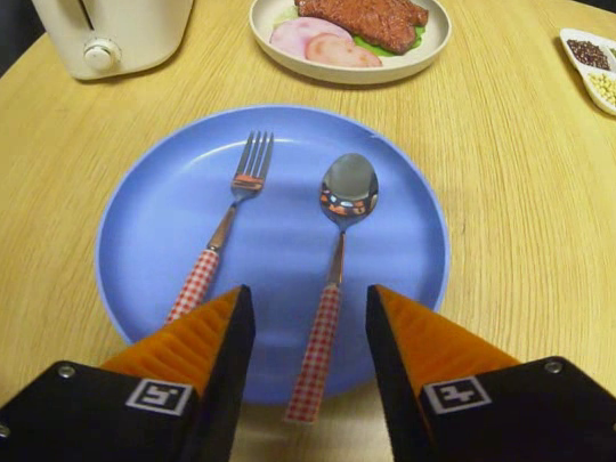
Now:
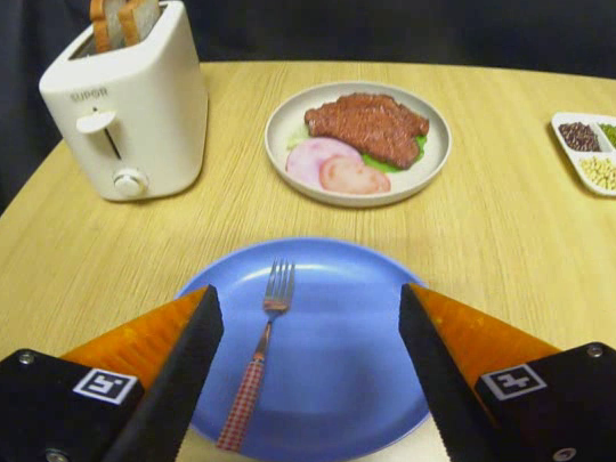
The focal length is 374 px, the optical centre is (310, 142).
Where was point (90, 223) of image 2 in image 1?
[58, 106]
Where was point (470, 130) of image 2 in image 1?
[473, 30]
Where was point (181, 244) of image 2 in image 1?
[149, 122]
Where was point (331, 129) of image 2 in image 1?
[322, 10]
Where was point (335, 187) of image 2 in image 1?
[322, 61]
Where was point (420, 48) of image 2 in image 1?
out of view
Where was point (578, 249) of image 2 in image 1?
[586, 160]
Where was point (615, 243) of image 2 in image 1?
out of view
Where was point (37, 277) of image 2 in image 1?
out of view
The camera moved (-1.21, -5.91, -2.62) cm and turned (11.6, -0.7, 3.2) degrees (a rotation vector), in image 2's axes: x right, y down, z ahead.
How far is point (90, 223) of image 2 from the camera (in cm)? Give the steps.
Match in image 1: (58, 106)
Lens distortion: too large to triangulate
Estimated depth ≈ 32.9 cm
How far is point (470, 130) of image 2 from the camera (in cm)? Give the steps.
Match in image 1: (473, 30)
Lens distortion: too large to triangulate
Estimated depth ≈ 42.7 cm
